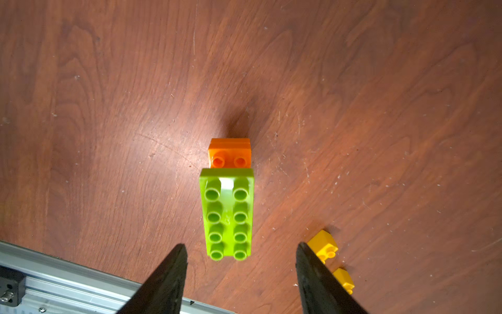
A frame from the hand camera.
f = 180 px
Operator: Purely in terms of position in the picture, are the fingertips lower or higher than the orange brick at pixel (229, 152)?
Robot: Lower
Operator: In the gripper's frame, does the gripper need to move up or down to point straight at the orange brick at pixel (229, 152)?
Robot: Up
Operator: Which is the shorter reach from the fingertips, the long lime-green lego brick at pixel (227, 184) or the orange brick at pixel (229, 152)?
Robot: The long lime-green lego brick
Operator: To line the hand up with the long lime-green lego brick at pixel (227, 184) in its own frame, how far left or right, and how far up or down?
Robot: 0.4 inches to the left, 1.2 inches up
